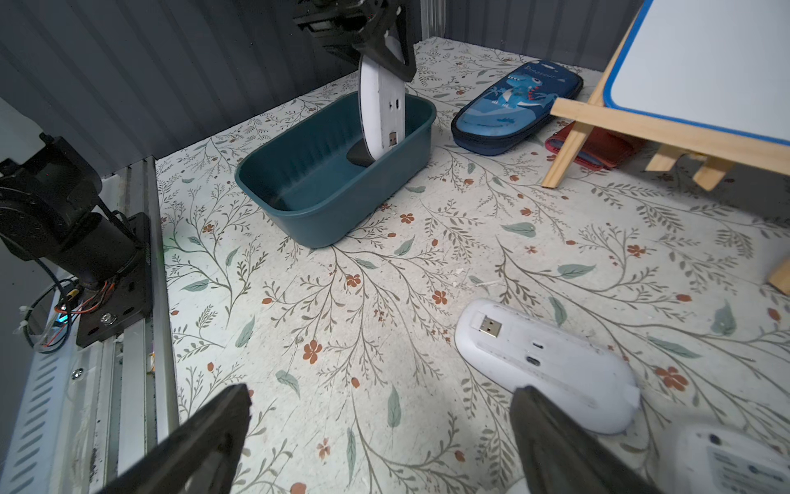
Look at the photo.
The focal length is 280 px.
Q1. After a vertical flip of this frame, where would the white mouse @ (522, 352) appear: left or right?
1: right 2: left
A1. 1

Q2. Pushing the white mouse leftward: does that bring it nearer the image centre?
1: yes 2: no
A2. 1

